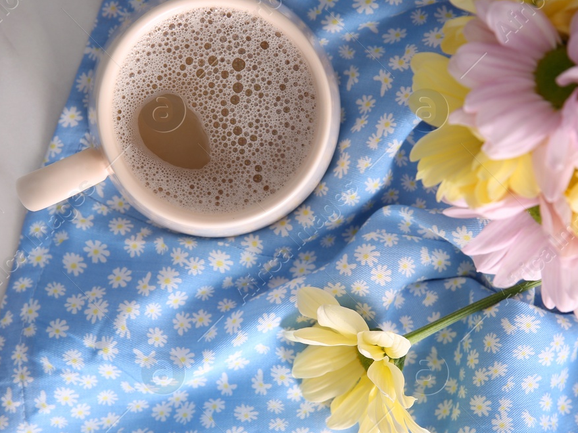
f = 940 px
The milk foam is roughly 78 mm across.
The white ceramic mug is roughly 90 mm across.
Edge to edge, the flower stem spans 3 mm.
From the lens, the white ceramic mug is about 342 mm away.
